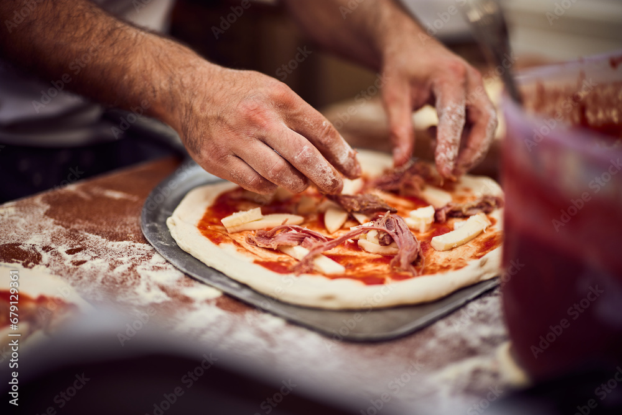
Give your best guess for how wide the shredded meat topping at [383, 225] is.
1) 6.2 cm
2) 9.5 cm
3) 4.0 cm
3
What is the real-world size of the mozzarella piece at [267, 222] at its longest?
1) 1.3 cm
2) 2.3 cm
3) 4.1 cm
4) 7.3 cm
4
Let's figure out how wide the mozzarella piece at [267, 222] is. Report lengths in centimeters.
1.3 cm.
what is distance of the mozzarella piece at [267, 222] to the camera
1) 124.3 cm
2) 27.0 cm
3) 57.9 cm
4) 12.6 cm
3
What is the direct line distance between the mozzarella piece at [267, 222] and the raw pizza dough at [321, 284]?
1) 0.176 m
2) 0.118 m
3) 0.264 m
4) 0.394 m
2
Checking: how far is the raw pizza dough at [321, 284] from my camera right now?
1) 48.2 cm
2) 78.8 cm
1
